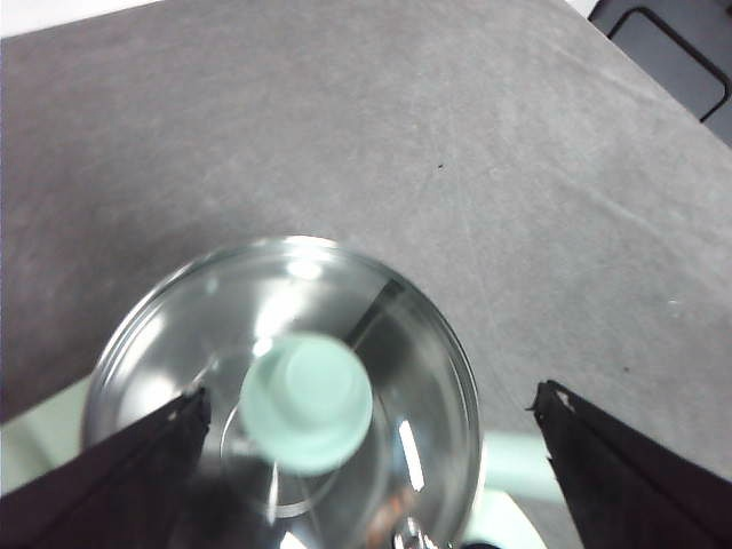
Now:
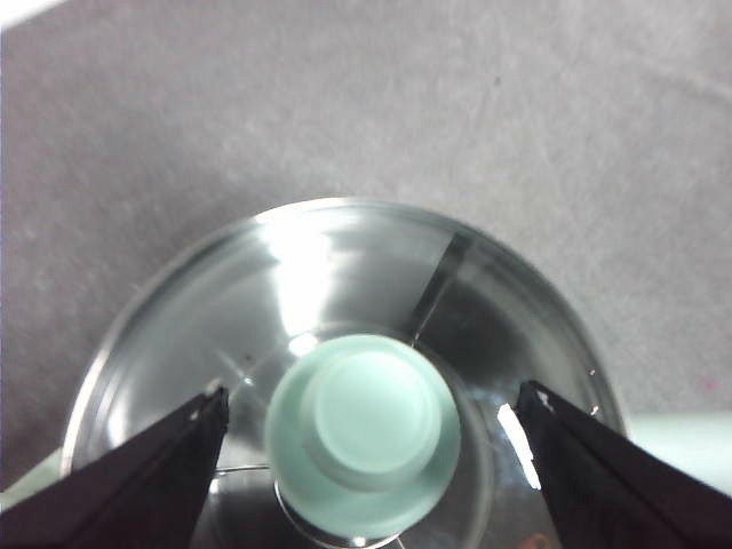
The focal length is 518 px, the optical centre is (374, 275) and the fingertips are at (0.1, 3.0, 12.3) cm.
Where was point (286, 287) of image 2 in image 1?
[260, 299]
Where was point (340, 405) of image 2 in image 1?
[302, 370]
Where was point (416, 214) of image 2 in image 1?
[367, 260]
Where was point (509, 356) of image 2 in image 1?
[414, 373]
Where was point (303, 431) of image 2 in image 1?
[274, 385]
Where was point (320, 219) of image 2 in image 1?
[295, 252]
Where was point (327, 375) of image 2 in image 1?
[295, 353]
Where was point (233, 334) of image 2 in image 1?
[215, 326]
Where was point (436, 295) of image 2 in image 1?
[369, 323]
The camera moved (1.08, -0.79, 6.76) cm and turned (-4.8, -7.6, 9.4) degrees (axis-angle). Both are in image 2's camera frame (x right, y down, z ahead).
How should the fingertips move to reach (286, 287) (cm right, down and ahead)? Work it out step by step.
Match in image 1: (260, 299)
Lens distortion: small
Without the rotation = (260, 299) rotated by (4.8, 7.6, -9.4) degrees = (332, 268)
Shift in x = 332 - 286 = 46 px
Pixels from centre = 332 - 374 = -42 px
Depth = (focal length × move right - pixels from centre × move ahead) / shift = (518 × 1.08 - (-42) × 6.76) / 46 = (559.44 - (-283.92)) / 46 = 843.36 / 46 = 18.3 cm
Right of the camera = (x - centre x) × depth / focal length = (286 - 374) × 18.3 / 518 = -3.1 cm
Down from the camera = (y - centre y) × depth / focal length = (287 - 275) × 18.3 / 518 = 0.4 cm
Offset = (right, down, depth) - fingertips = (-3.1, 0.4, 18.3) - (0.1, 3.0, 12.3) = (-3.2, -2.6, 6.0) cm
Between the fingers? no
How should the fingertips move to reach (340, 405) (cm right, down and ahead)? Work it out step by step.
Match in image 1: (302, 370)
Lens distortion: small
Without the rotation = (302, 370) rotated by (4.8, 7.6, -9.4) degrees = (384, 330)
Shift in y = 330 - 405 = -75 px
Pixels from centre = 330 - 275 = 55 px
Depth = (focal length × move down - pixels from centre × move ahead) / shift = (518 × (-0.79) - 55 × 6.76) / (-75) = (-409.22 - 371.8) / (-75) = -781.02 / (-75) = 10.4 cm
Right of the camera = (x - centre x) × depth / focal length = (340 - 374) × 10.4 / 518 = -0.7 cm
Down from the camera = (y - centre y) × depth / focal length = (405 - 275) × 10.4 / 518 = 2.6 cm
Offset = (right, down, depth) - fingertips = (-0.7, 2.6, 10.4) - (0.1, 3.0, 12.3) = (-0.8, -0.4, -1.9) cm
Between the fingers? maybe
